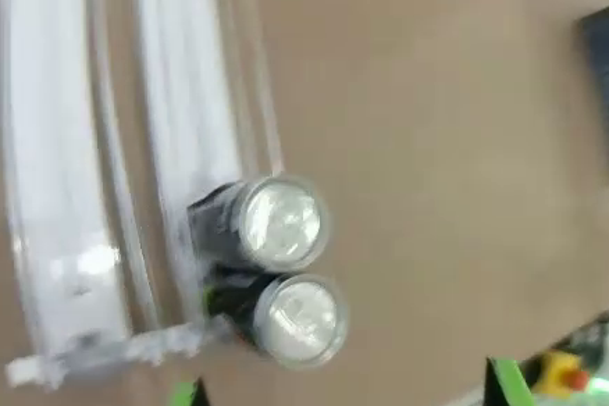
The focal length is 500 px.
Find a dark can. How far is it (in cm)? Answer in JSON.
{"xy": [267, 223], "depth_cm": 27.4}
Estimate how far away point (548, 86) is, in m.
0.649
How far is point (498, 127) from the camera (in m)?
0.587
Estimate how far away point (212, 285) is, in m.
0.377
